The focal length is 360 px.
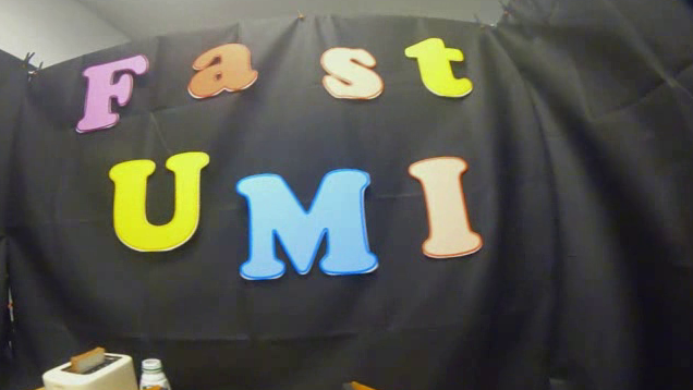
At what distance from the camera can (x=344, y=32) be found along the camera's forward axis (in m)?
1.165

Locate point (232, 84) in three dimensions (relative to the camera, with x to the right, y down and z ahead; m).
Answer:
(-0.335, -0.412, 1.043)

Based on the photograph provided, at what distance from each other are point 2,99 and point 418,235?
5.280 ft

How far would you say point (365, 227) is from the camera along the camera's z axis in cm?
92.5

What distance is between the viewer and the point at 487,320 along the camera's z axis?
85.3cm

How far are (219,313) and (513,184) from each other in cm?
91.8

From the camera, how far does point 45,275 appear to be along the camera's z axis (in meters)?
0.783

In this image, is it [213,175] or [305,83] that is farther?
[305,83]

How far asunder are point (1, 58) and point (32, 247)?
1.012 metres

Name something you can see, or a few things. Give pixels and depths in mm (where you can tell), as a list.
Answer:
- small clear bottle (154, 380)
- white toaster (88, 382): 410 mm

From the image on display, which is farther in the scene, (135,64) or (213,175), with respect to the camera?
(135,64)

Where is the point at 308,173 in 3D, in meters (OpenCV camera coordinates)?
(-0.099, -0.067, 0.962)

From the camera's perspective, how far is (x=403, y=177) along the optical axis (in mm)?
983

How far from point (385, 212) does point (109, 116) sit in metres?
0.947

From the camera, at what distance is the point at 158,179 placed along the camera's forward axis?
0.918m

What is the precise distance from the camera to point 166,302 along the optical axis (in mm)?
804

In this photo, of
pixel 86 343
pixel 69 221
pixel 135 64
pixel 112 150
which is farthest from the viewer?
pixel 135 64

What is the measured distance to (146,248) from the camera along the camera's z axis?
0.847 meters
